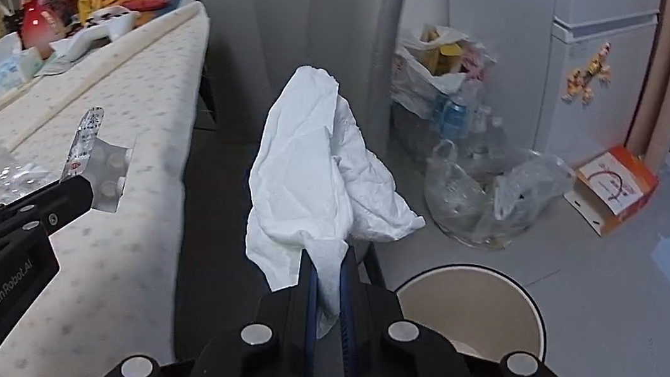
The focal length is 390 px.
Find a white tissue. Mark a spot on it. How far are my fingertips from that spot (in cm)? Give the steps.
Where the fingertips would meet: pixel (325, 265), depth ≈ 12.9 cm
White tissue: pixel (317, 188), depth ≈ 13.3 cm
Forward = object depth − fingertip depth = 13.3 − 12.9 = 0.4 cm
Right of the fingertips ≈ -0.3 cm
Down from the fingertips ≈ -2.6 cm
Straight-line distance = √(forward² + right² + down²) = √(0.4² + (-0.3)² + (-2.6)²) = 2.6 cm
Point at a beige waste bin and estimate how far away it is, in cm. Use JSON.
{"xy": [479, 308], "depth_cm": 57.1}
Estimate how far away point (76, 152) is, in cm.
15.9
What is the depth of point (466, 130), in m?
1.023
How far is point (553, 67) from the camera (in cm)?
79.4
